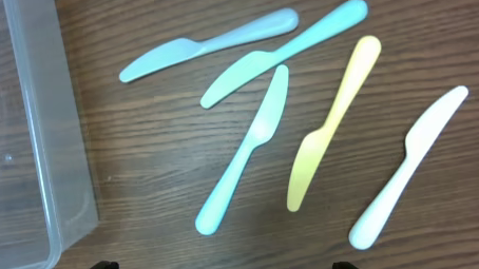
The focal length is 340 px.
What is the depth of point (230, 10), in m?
0.322
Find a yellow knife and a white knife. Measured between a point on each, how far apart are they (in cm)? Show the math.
Yellow knife: at (367, 47), depth ≈ 30.7 cm
White knife: at (428, 126), depth ≈ 30.6 cm
Offset across the image ≈ 8.9 cm
Depth offset = 30.7 - 30.6 = 0.1 cm
Total distance = √(offset across the image² + depth offset²) = √(8.9² + 0.1²) = 8.9 cm
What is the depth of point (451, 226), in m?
0.309
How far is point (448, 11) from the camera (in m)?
0.307
